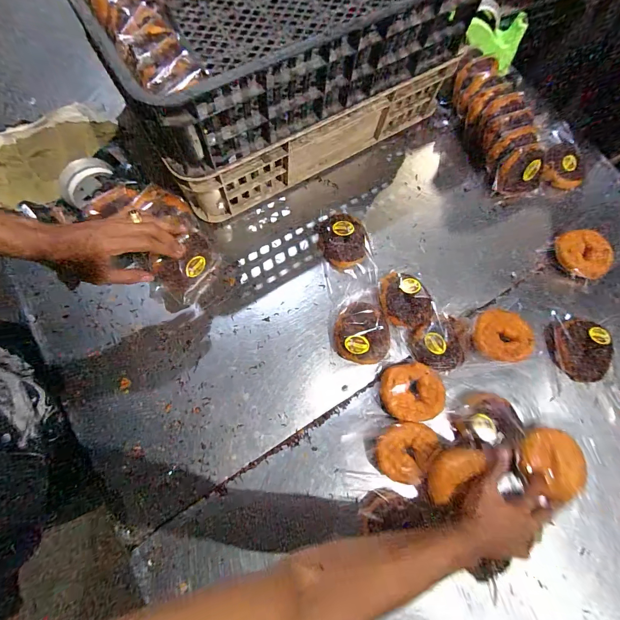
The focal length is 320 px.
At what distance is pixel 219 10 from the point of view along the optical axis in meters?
0.592

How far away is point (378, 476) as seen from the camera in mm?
502

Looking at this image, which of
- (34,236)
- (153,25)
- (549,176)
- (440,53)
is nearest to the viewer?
(34,236)

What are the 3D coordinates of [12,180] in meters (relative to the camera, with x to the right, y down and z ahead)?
(-0.579, -0.253, 0.623)

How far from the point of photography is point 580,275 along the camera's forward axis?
60.6cm

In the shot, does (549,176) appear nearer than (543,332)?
No

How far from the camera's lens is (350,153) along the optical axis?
67.0 cm

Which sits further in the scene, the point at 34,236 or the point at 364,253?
the point at 364,253

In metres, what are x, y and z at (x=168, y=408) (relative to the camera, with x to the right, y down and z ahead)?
(-0.231, 0.161, 0.523)

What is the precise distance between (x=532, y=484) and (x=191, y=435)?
0.540 m

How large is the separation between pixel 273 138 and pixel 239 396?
431 mm

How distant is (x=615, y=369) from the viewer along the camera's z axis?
0.559m

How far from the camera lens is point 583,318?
1.901ft

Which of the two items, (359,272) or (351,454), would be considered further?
(359,272)

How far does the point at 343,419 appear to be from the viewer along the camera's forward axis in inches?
21.21

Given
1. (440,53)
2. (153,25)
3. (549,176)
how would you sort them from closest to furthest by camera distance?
1. (153,25)
2. (440,53)
3. (549,176)

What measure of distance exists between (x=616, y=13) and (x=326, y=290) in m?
0.757

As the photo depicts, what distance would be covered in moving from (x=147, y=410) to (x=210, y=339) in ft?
0.486

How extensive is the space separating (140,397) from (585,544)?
2.436ft

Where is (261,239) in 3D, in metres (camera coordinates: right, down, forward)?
(-0.095, -0.137, 0.622)

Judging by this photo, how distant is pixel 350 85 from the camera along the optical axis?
507 mm

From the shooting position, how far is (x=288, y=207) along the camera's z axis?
0.648 meters

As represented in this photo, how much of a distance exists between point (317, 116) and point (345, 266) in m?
0.253
